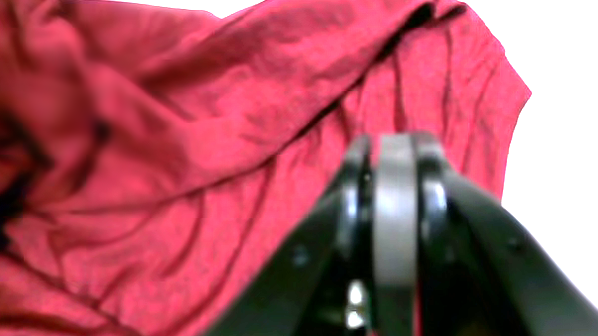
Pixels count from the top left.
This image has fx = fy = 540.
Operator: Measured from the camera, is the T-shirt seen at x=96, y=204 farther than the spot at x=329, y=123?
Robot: yep
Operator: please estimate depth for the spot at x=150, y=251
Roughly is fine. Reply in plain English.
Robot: Its depth is about 27 centimetres.
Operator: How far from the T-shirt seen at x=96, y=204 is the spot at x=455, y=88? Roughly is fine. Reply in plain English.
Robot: Close to 17 centimetres.
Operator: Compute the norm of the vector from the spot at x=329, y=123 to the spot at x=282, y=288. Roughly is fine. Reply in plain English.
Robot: Around 16 centimetres, point to point.
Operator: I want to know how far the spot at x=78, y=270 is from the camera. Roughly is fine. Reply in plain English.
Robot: Maybe 28 centimetres.
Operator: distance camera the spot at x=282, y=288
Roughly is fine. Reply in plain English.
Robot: I'd estimate 8 centimetres.
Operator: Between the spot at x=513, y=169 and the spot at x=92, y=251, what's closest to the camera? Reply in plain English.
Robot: The spot at x=513, y=169 is in front.
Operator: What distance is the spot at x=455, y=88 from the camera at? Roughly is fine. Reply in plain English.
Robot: About 21 centimetres from the camera.
